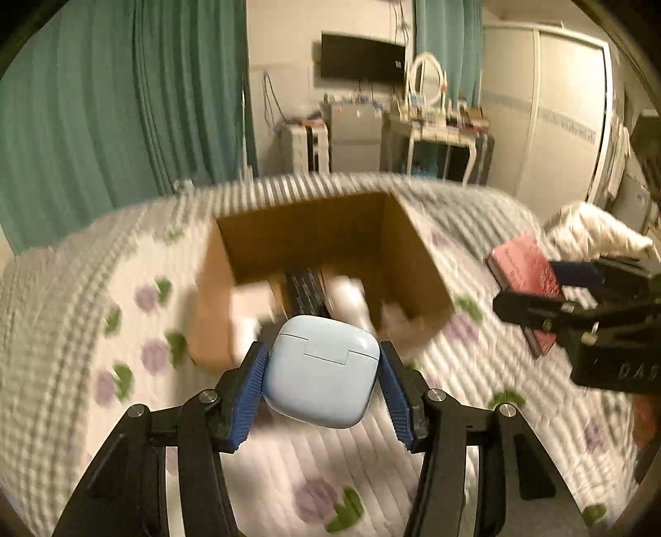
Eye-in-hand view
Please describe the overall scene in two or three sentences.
A gripper with dark arms and blue pads holds a small, pale, rounded case above a bed with quilted floral and checked covers. An open cardboard box containing several items rests on the bed, and another dark gripper arm is visible at the right beside a reddish object. In the background are curtains, a wall-mounted screen, a white dressing table with an oval mirror, and a wardrobe.

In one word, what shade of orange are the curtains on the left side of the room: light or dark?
Teal

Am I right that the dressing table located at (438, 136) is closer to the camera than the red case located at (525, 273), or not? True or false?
False.

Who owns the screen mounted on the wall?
The owner of the screen cannot be determined from the photo.

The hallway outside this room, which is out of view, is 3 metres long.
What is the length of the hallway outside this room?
The hallway is stated to be 3 metres long.

